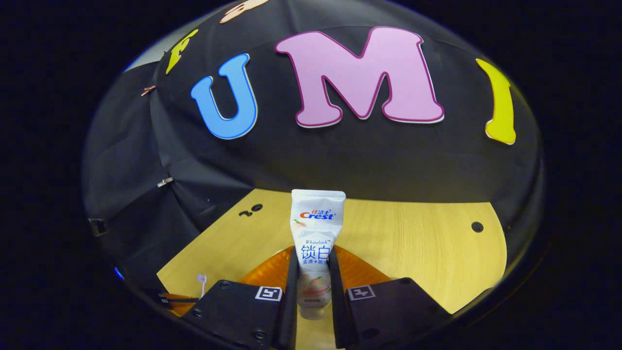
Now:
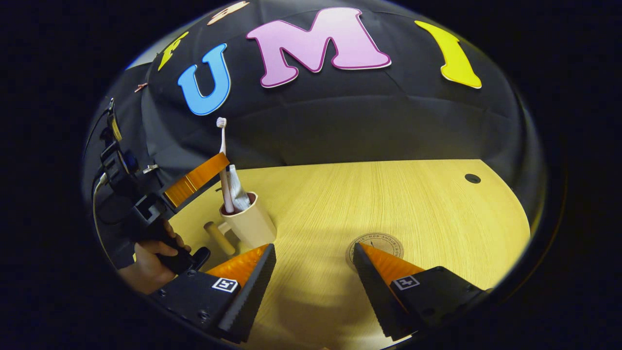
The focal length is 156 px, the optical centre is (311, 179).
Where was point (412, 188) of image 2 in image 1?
[425, 238]
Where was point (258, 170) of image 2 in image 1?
[283, 197]
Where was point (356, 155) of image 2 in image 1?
[382, 196]
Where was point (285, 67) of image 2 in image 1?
[327, 105]
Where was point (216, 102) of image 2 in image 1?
[240, 129]
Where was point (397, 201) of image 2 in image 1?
[411, 252]
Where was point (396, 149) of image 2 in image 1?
[419, 195]
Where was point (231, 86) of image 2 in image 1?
[258, 114]
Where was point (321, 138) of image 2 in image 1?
[353, 180]
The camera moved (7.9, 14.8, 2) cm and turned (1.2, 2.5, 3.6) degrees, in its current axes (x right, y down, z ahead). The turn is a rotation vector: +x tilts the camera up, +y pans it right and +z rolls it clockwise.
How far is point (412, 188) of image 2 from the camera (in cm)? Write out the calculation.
In image 1: (425, 238)
Lens distortion: too large to triangulate
Estimated depth ≈ 30.1 cm
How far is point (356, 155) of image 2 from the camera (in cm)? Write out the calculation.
In image 1: (382, 196)
Lens distortion: too large to triangulate
Estimated depth ≈ 47.6 cm
